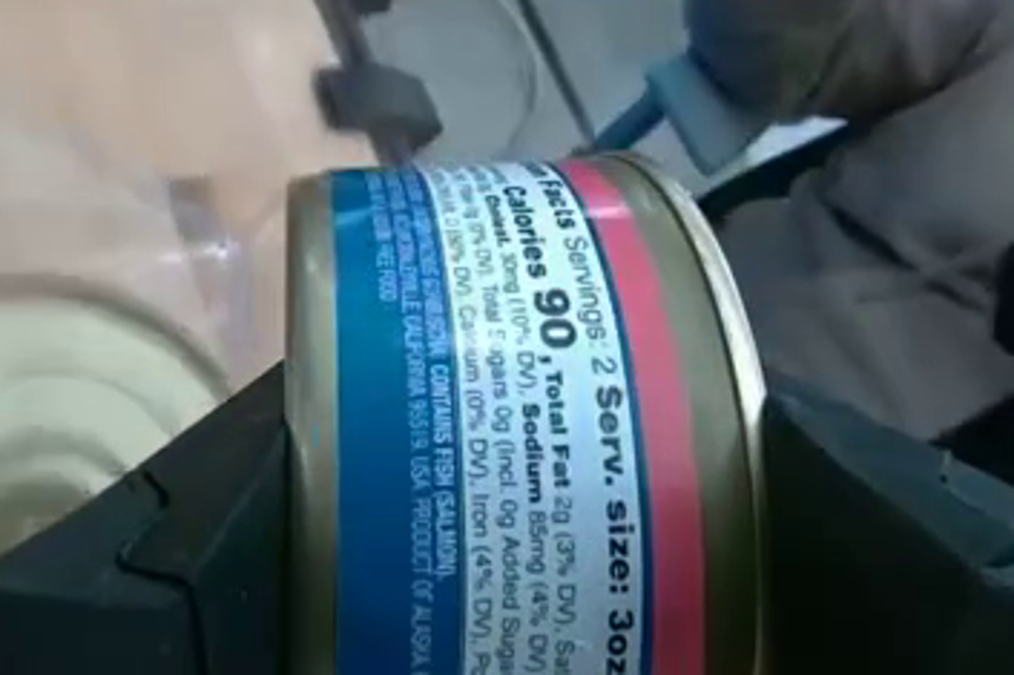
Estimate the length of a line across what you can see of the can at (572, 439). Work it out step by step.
Physical size ≈ 4.2 cm
Opposite edges: (294, 442), (760, 437)
Size in the image = sqrt((760 - 294)^2 + (442 - 437)^2) = 466 px
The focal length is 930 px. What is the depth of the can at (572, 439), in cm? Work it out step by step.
Distance from the camera = focal length * physical size / size in the image = 930 * 4.2 / 466 = 8.4 cm
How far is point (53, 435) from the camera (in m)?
0.204
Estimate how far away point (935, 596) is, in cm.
5.9
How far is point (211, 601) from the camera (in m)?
0.063
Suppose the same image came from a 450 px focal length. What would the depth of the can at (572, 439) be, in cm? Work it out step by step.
Distance from the camera = focal length * physical size / size in the image = 450 * 4.2 / 466 = 4.1 cm
